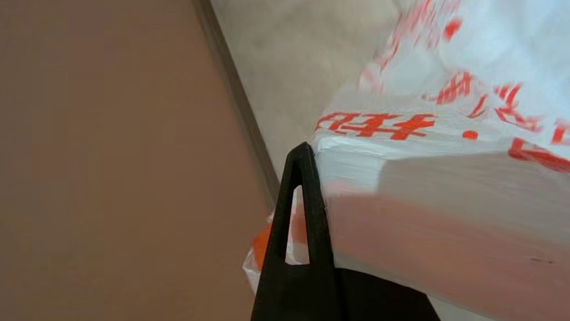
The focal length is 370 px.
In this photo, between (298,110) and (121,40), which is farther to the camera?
(298,110)

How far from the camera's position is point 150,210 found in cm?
40.2

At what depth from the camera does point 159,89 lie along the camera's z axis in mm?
523

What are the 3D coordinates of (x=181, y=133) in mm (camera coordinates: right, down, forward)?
(-144, -38, 512)

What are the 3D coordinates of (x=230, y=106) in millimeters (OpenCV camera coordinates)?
(-94, -94, 643)

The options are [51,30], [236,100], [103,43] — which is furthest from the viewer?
[236,100]

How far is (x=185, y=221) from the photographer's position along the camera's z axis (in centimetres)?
43.6

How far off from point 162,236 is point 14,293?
146mm

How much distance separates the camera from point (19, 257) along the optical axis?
28.4cm

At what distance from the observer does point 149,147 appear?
45.1cm

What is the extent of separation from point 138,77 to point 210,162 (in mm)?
152

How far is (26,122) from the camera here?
34.3 cm

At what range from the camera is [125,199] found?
383 millimetres

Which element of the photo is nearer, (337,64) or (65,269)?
(65,269)

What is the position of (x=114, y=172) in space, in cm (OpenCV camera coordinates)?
(-18.3, 1.3, 39.1)

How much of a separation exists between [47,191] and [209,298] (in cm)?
19.5

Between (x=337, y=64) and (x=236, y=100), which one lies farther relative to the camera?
(x=236, y=100)

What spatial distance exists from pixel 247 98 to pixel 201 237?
0.32 metres

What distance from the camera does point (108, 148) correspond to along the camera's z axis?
0.40m

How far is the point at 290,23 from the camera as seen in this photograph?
628 millimetres

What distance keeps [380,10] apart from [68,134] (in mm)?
445

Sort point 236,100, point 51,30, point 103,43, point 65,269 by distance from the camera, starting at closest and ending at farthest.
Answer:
point 65,269, point 51,30, point 103,43, point 236,100

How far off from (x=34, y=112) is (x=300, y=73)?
15.38 inches
